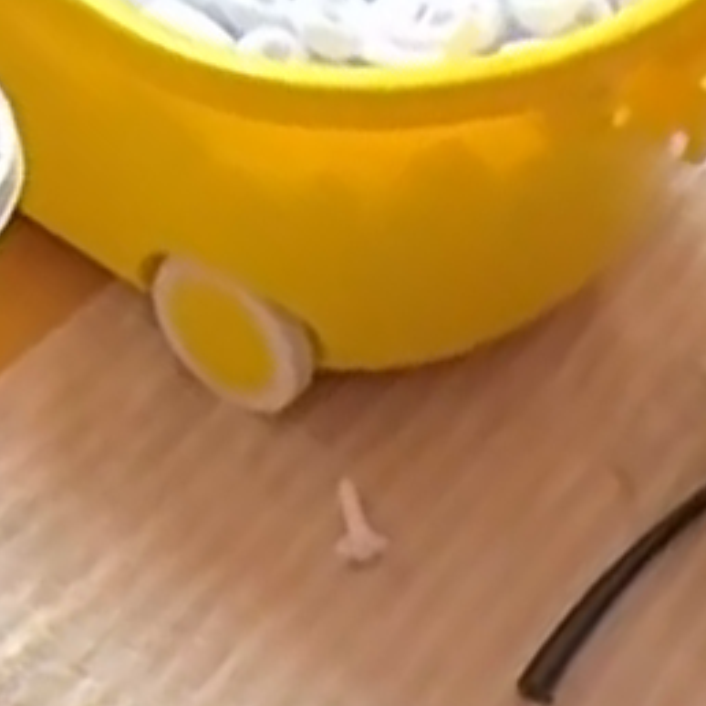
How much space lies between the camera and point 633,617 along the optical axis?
0.359 metres

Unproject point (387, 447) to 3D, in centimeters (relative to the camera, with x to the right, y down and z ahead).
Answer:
(0.8, 2.1, 38.5)

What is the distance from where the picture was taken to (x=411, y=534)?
0.371 metres

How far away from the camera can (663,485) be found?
0.379 metres

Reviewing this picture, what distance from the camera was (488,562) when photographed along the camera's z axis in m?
0.368

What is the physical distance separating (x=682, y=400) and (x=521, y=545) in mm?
54

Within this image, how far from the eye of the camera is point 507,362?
0.401 m

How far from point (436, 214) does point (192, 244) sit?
5.3cm

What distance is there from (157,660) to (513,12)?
148 millimetres

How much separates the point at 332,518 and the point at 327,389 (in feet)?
0.116

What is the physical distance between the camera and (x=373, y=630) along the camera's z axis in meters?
0.354

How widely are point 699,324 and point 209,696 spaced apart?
0.481ft

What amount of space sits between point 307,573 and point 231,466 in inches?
1.34

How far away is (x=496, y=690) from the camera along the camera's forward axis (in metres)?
0.347

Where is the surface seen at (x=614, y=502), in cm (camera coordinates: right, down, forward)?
(5.7, 3.2, 37.7)

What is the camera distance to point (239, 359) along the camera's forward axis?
38.1 centimetres

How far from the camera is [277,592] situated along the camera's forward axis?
1.180 feet

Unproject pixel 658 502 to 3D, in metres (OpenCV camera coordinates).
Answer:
(0.066, 0.032, 0.377)
